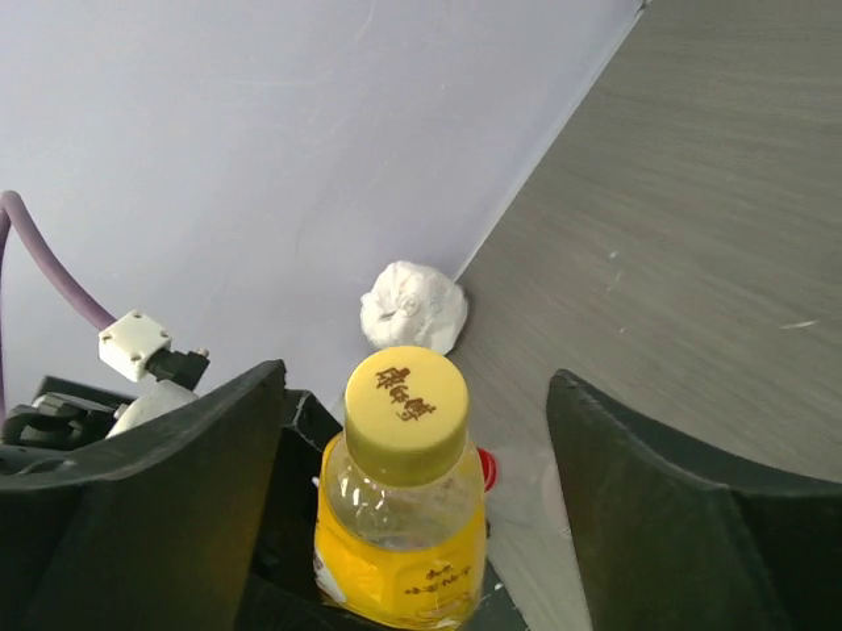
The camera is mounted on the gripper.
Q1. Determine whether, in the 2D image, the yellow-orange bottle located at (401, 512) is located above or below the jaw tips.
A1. Below.

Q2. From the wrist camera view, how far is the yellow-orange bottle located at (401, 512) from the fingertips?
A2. 3.7cm.

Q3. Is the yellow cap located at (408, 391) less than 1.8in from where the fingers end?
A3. Yes.

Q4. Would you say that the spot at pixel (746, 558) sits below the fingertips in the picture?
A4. Yes.

